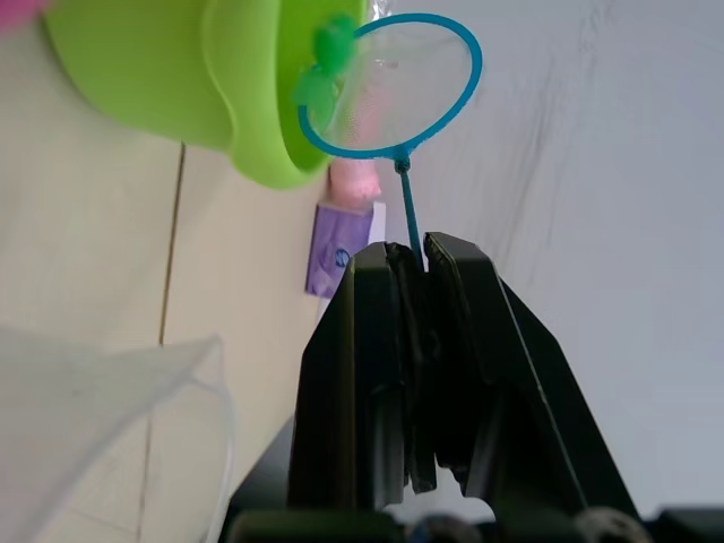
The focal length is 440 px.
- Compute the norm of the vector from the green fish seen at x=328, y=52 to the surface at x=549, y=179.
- Roughly 485 mm.
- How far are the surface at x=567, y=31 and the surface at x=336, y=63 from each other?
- Roughly 505 mm.
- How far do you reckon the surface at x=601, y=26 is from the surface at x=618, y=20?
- Roughly 20 mm.
